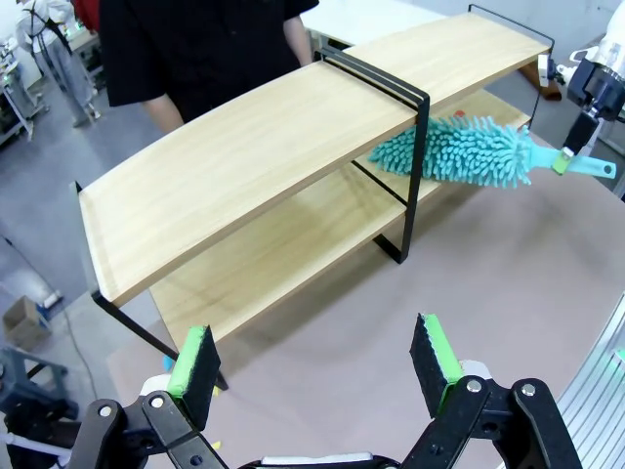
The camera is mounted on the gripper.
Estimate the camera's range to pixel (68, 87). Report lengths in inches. 104.1
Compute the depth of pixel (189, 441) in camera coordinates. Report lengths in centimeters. 7.8
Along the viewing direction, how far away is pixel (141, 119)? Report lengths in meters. 2.828
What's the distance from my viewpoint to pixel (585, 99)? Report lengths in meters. 0.379
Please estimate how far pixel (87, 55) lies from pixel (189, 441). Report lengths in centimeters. 450.1
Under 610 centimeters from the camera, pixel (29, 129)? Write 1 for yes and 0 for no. 1
